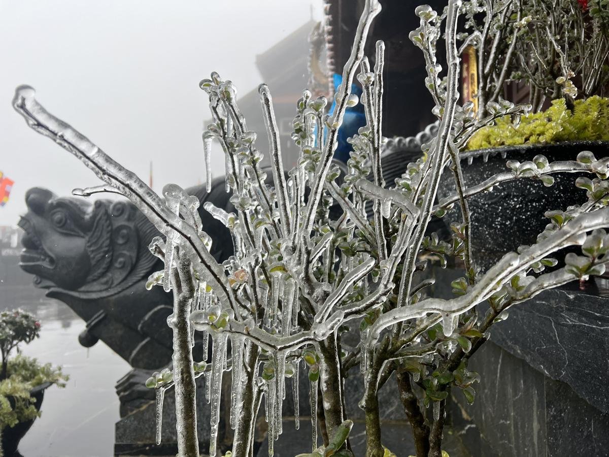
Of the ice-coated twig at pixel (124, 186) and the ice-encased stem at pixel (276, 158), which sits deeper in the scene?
ice-encased stem
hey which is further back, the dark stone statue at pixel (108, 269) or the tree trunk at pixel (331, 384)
dark stone statue
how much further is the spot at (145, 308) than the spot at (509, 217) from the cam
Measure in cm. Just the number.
103
